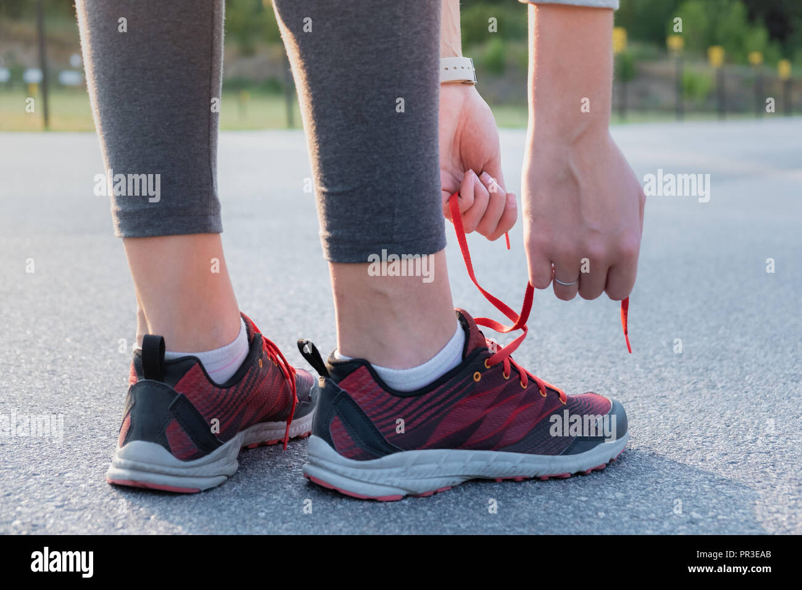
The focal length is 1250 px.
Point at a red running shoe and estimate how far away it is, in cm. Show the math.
Position in the image: (454, 419)
Opposite edges: (313, 429), (620, 408)
Apparent size = sqrt((620 - 313)^2 + (429 - 408)^2) = 308 px
True size ≈ 26.2 cm
Distance from the camera = focal length * true size / apparent size = 1250 * 26.2 / 308 = 106.3 cm
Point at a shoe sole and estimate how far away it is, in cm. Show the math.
Position in the image: (443, 469)
Opposite edges: (303, 474), (623, 450)
Apparent size = sqrt((623 - 303)^2 + (474 - 450)^2) = 321 px
True size ≈ 26.8 cm
Distance from the camera = focal length * true size / apparent size = 1250 * 26.8 / 321 = 104.4 cm
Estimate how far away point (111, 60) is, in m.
1.034
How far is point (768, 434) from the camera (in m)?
1.186
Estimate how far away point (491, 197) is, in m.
1.171
